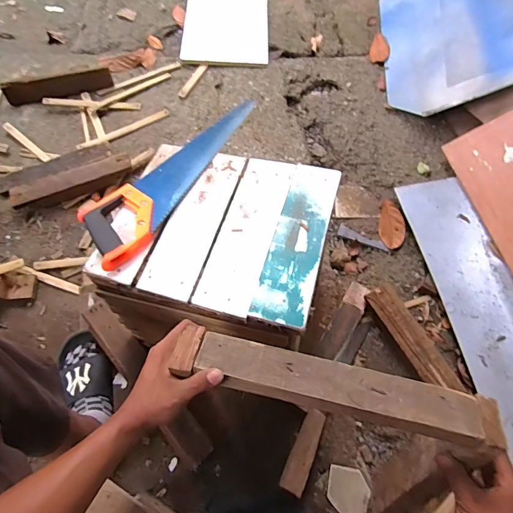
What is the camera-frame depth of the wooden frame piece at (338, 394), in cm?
45.7
